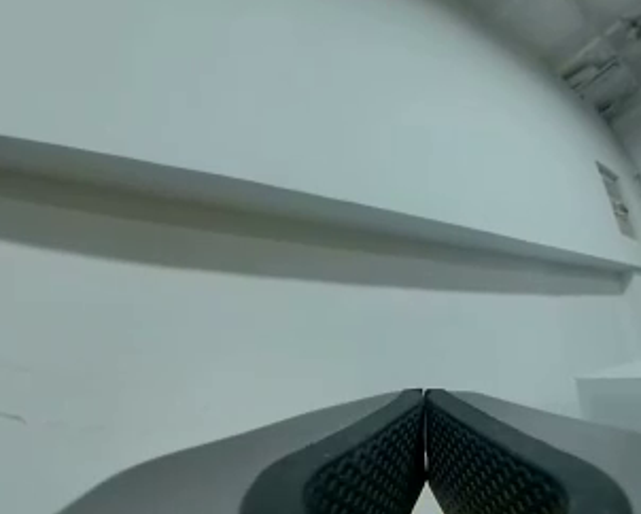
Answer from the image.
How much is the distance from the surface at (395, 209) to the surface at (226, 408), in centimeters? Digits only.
60.3
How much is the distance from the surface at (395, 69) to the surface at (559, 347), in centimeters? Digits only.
130.0
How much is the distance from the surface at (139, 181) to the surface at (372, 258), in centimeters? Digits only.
61.0
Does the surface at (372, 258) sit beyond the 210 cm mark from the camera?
no
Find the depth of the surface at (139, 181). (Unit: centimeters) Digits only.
69.0
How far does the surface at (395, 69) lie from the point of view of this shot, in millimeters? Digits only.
992
